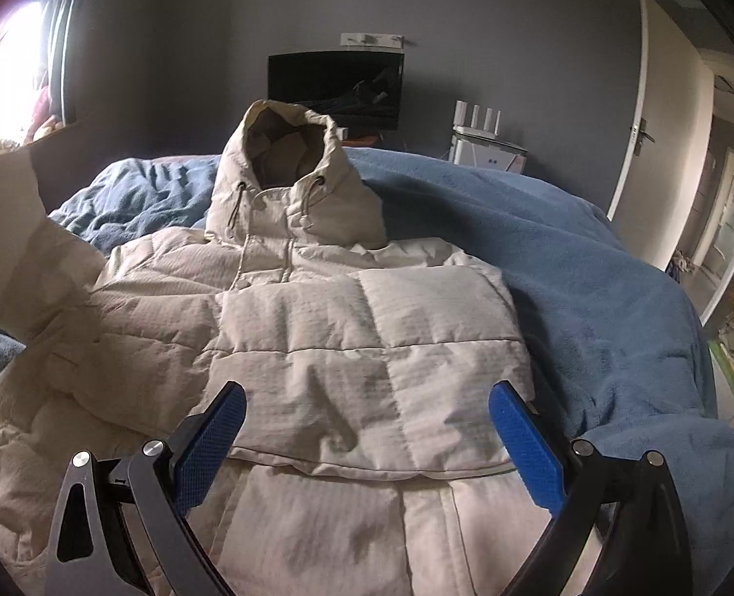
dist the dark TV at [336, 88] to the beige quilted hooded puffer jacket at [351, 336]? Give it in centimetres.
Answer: 152.3 cm
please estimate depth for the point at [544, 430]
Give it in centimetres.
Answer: 7.1 cm
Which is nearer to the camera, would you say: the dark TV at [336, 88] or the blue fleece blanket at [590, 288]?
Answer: The blue fleece blanket
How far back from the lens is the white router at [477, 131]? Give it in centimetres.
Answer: 130.3 cm
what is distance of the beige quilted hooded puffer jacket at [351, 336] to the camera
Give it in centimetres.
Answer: 23.3 cm
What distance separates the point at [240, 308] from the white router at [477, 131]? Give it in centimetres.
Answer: 152.6 cm
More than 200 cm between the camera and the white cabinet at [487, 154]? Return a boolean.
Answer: False
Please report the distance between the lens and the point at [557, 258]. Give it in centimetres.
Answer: 36.3 cm
